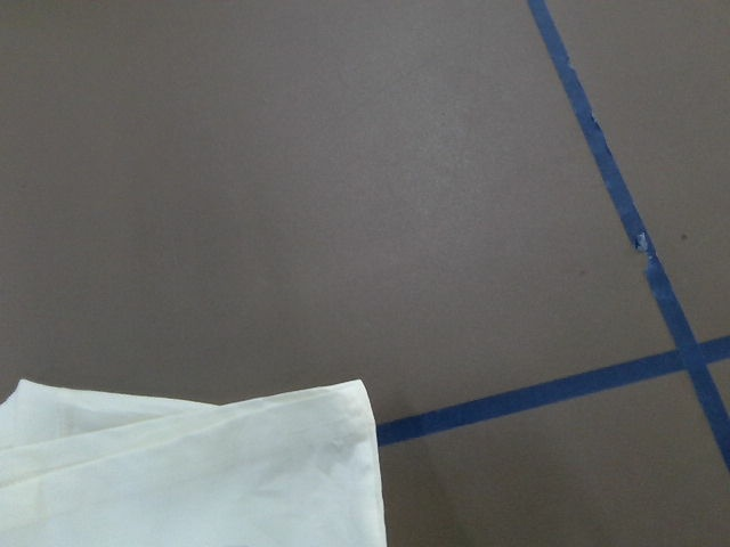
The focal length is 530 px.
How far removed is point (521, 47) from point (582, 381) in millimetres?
196

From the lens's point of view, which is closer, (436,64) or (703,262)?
(703,262)

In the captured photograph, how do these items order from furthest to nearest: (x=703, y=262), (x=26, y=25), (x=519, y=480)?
(x=26, y=25), (x=703, y=262), (x=519, y=480)

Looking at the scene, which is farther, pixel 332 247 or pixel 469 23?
pixel 469 23

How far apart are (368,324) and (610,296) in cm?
12.1

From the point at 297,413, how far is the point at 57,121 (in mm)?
236

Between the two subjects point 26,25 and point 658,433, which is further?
point 26,25

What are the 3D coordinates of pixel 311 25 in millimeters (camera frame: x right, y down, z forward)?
(-34, -155, 331)

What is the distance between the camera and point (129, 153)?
312 millimetres

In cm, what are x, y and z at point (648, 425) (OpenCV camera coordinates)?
(12.9, 7.0, 24.1)

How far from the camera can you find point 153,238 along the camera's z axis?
293 millimetres

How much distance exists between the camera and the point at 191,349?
10.65 inches

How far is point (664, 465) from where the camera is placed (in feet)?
0.770

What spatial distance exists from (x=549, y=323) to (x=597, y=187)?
80mm

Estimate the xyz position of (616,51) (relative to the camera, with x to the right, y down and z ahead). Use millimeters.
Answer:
(145, -128, 306)

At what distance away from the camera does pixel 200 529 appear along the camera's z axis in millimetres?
239

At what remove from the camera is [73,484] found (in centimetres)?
24.9

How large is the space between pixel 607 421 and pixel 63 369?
270mm

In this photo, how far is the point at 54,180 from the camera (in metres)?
0.310

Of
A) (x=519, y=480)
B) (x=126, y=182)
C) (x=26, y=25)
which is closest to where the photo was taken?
(x=519, y=480)

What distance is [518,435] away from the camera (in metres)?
0.244

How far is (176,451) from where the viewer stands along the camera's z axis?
0.819 ft

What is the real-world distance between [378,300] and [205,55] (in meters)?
0.194
